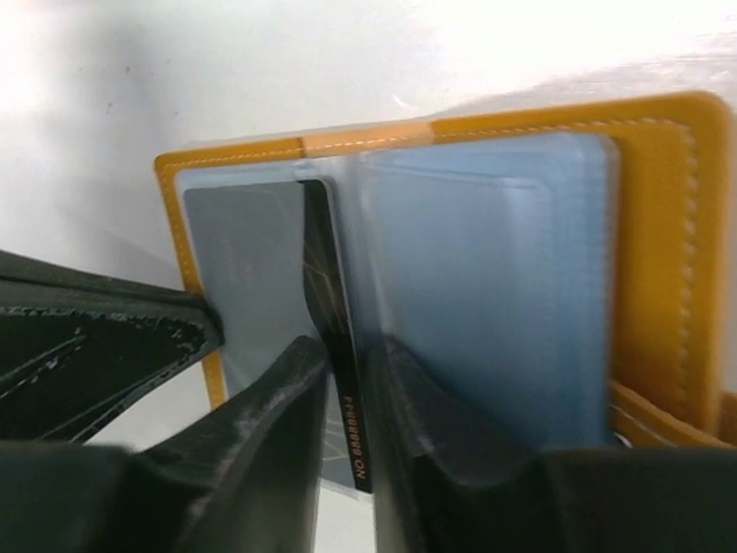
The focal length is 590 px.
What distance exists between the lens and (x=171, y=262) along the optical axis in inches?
7.99

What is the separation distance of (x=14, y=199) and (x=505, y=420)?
243 mm

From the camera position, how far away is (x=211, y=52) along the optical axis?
6.49 inches

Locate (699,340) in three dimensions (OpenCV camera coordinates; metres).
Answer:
(0.061, 0.012, 0.108)

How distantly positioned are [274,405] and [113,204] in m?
0.151

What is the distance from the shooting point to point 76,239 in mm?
237

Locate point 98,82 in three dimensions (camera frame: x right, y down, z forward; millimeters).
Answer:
(-93, -67, 200)

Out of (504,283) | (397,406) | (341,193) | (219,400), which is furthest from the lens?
(219,400)

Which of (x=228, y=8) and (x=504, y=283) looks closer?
(x=504, y=283)

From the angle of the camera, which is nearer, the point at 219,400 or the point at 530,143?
the point at 530,143

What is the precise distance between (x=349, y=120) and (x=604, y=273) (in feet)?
0.229

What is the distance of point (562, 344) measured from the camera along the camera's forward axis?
0.115 meters

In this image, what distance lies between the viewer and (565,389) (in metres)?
0.117

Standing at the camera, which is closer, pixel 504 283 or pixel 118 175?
pixel 504 283

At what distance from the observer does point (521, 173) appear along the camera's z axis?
0.111 metres

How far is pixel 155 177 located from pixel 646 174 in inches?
5.94

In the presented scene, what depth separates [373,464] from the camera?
16.1cm

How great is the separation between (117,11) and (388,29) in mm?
104

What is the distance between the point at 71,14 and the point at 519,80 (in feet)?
0.536

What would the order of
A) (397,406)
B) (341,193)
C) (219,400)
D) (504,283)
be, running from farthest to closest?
1. (219,400)
2. (341,193)
3. (504,283)
4. (397,406)

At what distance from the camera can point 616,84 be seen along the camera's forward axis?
107mm

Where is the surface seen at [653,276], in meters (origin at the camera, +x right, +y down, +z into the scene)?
(0.054, 0.000, 0.112)

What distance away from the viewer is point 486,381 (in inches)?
5.10
